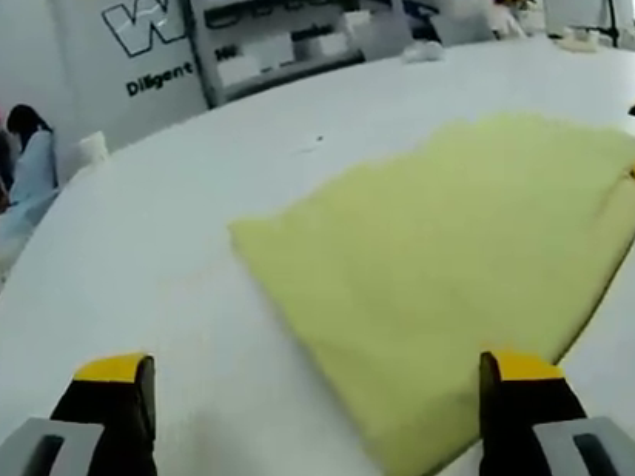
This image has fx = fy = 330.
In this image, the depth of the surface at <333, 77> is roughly 840 mm.
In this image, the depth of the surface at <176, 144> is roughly 598 mm.
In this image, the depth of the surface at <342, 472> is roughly 101 mm.
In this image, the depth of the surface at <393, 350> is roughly 135 mm.
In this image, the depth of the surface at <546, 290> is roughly 133 mm.
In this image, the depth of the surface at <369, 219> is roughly 225 mm.
